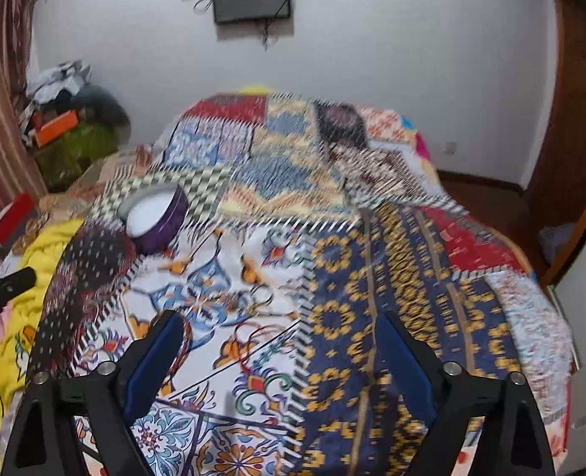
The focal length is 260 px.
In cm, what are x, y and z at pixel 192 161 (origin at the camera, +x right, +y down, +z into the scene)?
(-22.6, -17.7, 54.5)

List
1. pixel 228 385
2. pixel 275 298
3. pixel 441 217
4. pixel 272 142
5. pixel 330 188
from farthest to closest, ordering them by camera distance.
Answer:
pixel 272 142 → pixel 330 188 → pixel 441 217 → pixel 275 298 → pixel 228 385

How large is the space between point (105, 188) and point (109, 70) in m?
1.013

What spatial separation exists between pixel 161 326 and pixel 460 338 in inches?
7.00

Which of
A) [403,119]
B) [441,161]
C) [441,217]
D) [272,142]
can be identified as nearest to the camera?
[441,217]

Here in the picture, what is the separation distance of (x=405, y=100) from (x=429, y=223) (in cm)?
139.1

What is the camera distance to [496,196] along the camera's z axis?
4.981ft

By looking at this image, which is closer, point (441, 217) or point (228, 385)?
point (228, 385)

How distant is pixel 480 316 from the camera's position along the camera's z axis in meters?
0.155

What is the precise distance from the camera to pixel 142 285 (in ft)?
0.796

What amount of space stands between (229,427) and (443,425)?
159mm

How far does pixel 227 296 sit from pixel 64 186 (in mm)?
1704

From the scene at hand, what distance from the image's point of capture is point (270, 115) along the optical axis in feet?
2.254

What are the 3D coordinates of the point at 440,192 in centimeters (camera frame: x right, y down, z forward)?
(32.7, -10.2, 50.7)

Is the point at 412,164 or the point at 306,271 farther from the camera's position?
the point at 412,164

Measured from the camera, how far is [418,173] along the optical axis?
0.581 meters

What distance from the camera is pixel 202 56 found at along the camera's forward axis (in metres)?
1.125

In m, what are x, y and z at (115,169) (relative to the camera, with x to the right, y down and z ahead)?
(-0.720, -0.287, 0.862)

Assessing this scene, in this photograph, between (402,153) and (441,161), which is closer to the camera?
(402,153)

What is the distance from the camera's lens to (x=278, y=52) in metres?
1.135

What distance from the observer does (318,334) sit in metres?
0.217

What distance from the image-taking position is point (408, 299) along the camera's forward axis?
8.05 inches

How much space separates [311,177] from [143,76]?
1.475m
